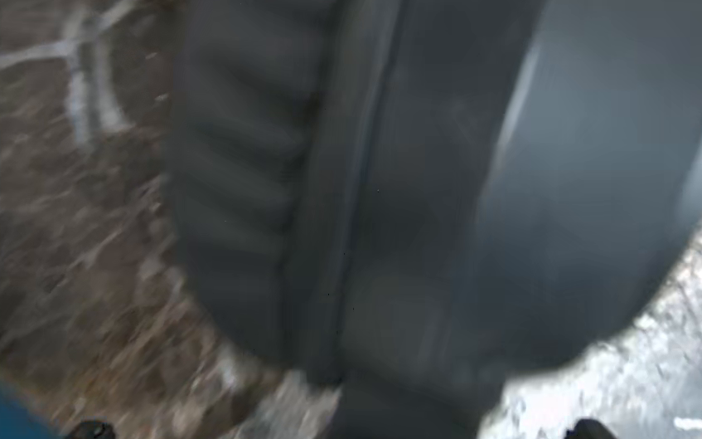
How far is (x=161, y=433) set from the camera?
14.9 centimetres

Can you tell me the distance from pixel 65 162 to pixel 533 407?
13.3 cm

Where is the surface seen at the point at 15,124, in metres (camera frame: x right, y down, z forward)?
(-0.086, -0.023, 0.139)

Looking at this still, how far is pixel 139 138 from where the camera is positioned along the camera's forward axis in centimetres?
13.9

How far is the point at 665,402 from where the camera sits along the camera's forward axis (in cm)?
15.0

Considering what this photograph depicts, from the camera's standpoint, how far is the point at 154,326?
146 millimetres

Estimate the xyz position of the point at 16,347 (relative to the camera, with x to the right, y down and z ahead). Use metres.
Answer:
(-0.086, 0.030, 0.146)

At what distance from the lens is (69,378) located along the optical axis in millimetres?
147

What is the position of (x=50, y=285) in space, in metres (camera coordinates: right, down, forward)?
(-0.077, 0.015, 0.144)

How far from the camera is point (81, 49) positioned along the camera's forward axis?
13.6cm

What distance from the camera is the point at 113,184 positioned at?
0.141m

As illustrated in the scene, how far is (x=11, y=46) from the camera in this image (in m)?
0.136

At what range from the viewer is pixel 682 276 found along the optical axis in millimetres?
145

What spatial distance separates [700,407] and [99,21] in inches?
6.99
